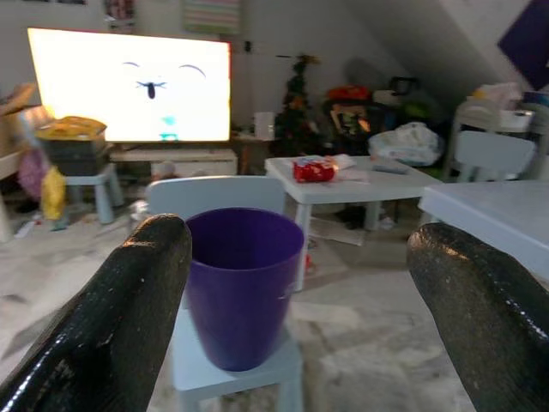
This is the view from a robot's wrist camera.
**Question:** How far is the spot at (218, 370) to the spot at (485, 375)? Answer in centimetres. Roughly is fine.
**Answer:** 82

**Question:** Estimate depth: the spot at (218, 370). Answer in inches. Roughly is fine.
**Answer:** 31

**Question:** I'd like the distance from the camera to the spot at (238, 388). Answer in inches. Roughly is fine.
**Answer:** 31

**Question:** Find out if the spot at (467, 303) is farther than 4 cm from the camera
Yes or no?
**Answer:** Yes.

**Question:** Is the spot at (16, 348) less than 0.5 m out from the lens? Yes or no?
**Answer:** No.

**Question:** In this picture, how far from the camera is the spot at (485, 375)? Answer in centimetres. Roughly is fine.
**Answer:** 7

